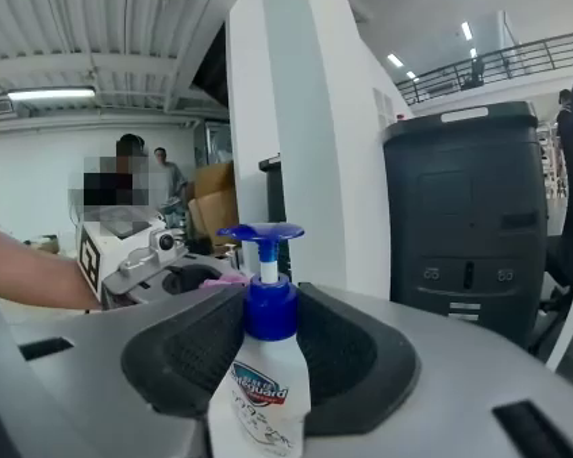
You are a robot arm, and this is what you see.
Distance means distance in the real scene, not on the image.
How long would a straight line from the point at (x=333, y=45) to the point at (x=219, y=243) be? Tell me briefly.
Straight line: 139.7 cm.
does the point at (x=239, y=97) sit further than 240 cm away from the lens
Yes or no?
No
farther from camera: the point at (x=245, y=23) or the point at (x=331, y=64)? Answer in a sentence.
The point at (x=245, y=23) is more distant.
